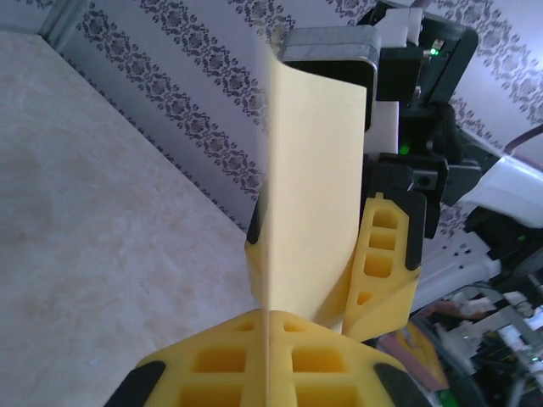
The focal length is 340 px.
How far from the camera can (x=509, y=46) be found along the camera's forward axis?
59.9cm

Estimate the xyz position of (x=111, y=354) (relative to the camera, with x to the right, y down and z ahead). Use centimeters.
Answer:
(-15.8, 15.1, 33.8)

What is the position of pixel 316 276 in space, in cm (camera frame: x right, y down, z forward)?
(1.8, 2.6, 12.2)

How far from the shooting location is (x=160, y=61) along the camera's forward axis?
0.722 meters

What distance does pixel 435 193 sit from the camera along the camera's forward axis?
0.181 meters

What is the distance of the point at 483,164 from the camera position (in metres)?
0.281

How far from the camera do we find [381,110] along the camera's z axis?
0.167 m

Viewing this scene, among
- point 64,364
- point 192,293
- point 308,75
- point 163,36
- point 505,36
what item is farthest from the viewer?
point 163,36

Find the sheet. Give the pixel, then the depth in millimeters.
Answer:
[314,186], 111 millimeters

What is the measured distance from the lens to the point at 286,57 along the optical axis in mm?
139

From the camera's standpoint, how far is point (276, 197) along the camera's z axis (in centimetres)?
10.0

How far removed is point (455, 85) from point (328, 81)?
17.3cm

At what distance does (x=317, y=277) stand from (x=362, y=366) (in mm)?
60

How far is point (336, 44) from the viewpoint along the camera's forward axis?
0.445 ft

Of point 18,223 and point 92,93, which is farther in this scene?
point 92,93

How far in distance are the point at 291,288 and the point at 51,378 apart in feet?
0.934

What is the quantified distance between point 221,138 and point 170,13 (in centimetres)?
27.5

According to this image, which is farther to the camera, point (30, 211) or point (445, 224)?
point (445, 224)
